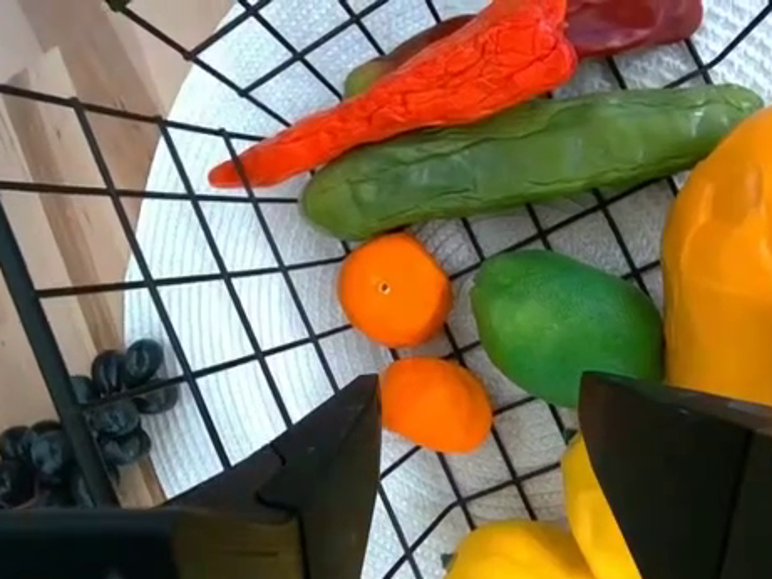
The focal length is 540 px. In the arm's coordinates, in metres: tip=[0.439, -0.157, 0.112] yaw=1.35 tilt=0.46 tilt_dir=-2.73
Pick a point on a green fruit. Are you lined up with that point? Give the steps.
Green fruit: pixel (568, 323)
Going straight down, the gripper lands at: (523, 362)
Gap right in the image ≈ 0.015 m
Gap up in the image ≈ 0.013 m
Image right, in the arm's axes = (cos(yaw), sin(yaw)) = (cos(1.35), sin(1.35)) = (0.219, 0.976)
Image up, in the arm's axes = (-sin(yaw), cos(yaw)) = (-0.976, 0.219)
Move = gap right · image right + gap up · image up = 0.015 · (0.219, 0.976) + 0.013 · (-0.976, 0.219) = (-0.009, 0.017) m
Target = tip + move = (0.439, -0.157) + (-0.009, 0.017) = (0.430, -0.140) m
Distance to move = √((-0.009)² + 0.017²) = 0.019 m
Lined up (within 0.02 m)? 0.019 < 0.02, so yes
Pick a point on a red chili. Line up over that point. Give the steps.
Red chili: pixel (501, 61)
Going straight down, the gripper lands at: (523, 362)
Gap right in the image ≈ -0.003 m
Gap up in the image ≈ 0.088 m
Image right, in the arm's axes = (cos(yaw), sin(yaw)) = (cos(1.35), sin(1.35)) = (0.219, 0.976)
Image up, in the arm's axes = (-sin(yaw), cos(yaw)) = (-0.976, 0.219)
Move = gap right · image right + gap up · image up = -0.003 · (0.219, 0.976) + 0.088 · (-0.976, 0.219) = (-0.087, 0.016) m
Target = tip + move = (0.439, -0.157) + (-0.087, 0.016) = (0.352, -0.141) m
Distance to move = √((-0.087)² + 0.016²) = 0.088 m
Lined up before moving (within 0.02 m)? 0.088 ≥ 0.02, so no
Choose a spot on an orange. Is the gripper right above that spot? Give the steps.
Orange: pixel (394, 286)
Going straight down, the gripper lands at: (523, 362)
Gap right in the image ≈ -0.046 m
Gap up in the image ≈ 0.024 m
Image right, in the arm's axes = (cos(yaw), sin(yaw)) = (cos(1.35), sin(1.35)) = (0.219, 0.976)
Image up, in the arm's axes = (-sin(yaw), cos(yaw)) = (-0.976, 0.219)
Move = gap right · image right + gap up · image up = -0.046 · (0.219, 0.976) + 0.024 · (-0.976, 0.219) = (-0.033, -0.040) m
Target = tip + move = (0.439, -0.157) + (-0.033, -0.040) = (0.406, -0.197) m
Distance to move = √((-0.033)² + (-0.040)²) = 0.052 m
Lined up (within 0.02 m)? 0.052 ≥ 0.02, so no
